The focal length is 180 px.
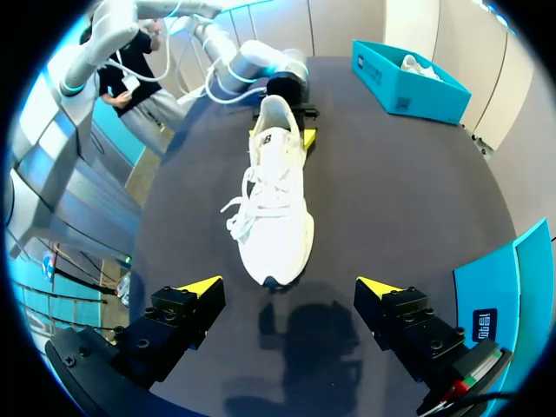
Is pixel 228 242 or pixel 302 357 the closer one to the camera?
pixel 302 357

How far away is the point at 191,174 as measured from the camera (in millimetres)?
367

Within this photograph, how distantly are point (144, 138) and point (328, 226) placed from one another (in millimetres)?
1291

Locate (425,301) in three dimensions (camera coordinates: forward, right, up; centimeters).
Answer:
(6.6, 6.9, -4.5)

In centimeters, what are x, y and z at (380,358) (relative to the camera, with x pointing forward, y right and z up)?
(17.7, 13.1, -20.9)

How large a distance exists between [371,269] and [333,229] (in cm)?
8.5

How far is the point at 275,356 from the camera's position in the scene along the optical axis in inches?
7.91

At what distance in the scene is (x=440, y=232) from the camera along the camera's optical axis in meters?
0.243

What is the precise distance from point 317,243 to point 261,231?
96mm

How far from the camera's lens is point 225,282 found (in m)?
0.257

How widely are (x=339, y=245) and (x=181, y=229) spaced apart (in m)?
0.287

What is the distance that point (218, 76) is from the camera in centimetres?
39.0

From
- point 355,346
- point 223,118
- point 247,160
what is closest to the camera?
point 355,346

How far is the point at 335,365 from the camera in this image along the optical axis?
18.5 centimetres

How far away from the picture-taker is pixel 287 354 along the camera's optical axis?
201 mm

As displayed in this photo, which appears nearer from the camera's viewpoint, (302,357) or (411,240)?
(302,357)

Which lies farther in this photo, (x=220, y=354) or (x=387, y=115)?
(x=387, y=115)

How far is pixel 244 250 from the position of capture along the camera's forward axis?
216 millimetres

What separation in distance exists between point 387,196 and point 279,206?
198 mm

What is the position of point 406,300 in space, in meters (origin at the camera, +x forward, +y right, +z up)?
(0.071, 0.059, -0.044)

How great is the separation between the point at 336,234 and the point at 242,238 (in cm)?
13.9

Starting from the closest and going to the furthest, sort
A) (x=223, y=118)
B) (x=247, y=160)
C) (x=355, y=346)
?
(x=355, y=346), (x=247, y=160), (x=223, y=118)

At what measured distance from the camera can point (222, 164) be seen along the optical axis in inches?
14.37
